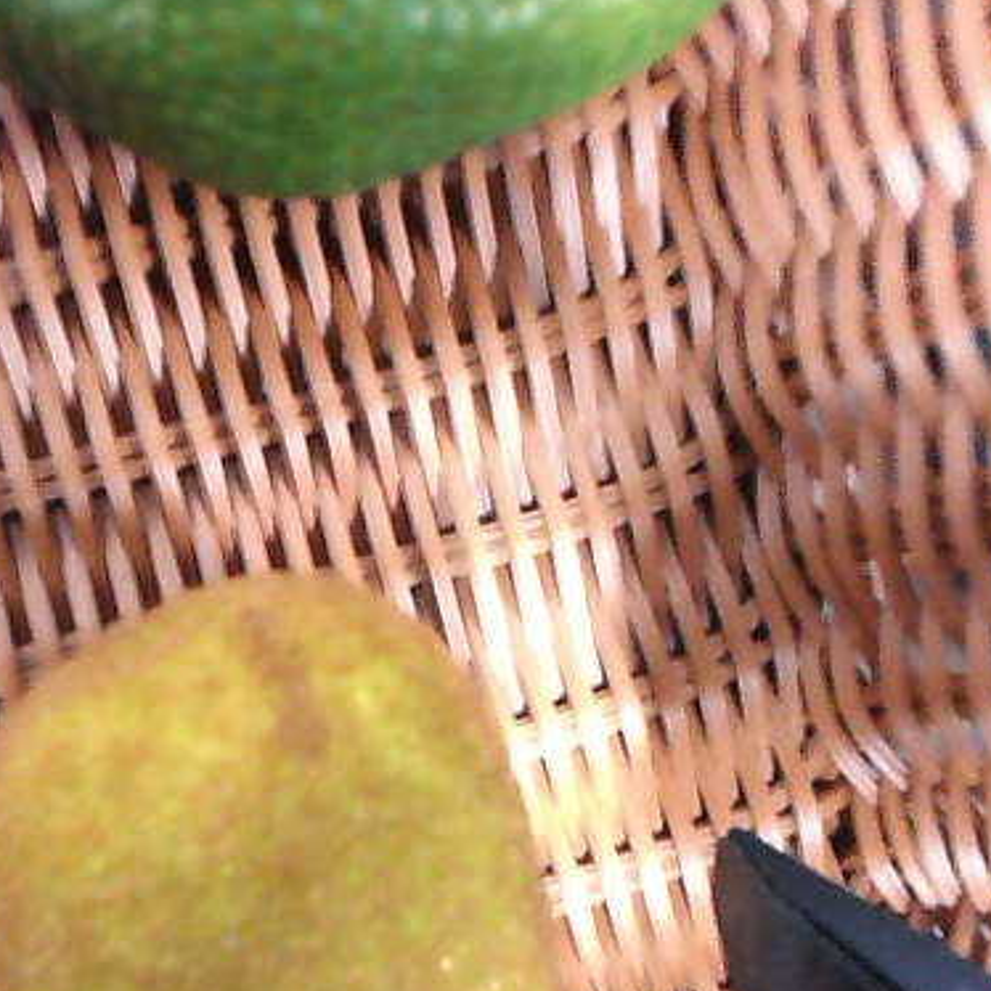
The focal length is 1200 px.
fingertip plane to the green fruit at 319,35 (cm) = 0.8
EE vertical move in image to aim at the green fruit at 319,35 = up
the golden oval fruit at 266,902 offset from gripper (L/R) (cm; count right as positive) = -0.6
depth reading for the golden oval fruit at 266,902 (cm) = 9.9
